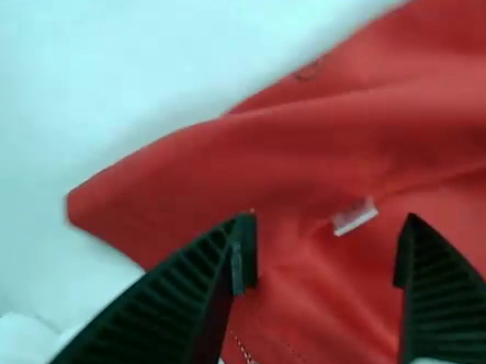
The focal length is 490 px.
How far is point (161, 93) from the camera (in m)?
0.186
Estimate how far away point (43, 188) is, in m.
0.200
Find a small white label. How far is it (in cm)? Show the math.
Position in the image: (348, 220)
Edges: (335, 227), (373, 205)
Span in the image = sqrt((373 - 335)**2 + (227 - 205)**2) = 44 px
True span ~ 1.6 cm
Distance = focal length * true span / span in the image = 490 * 1.6 / 44 = 17.8 cm
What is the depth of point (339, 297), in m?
0.189
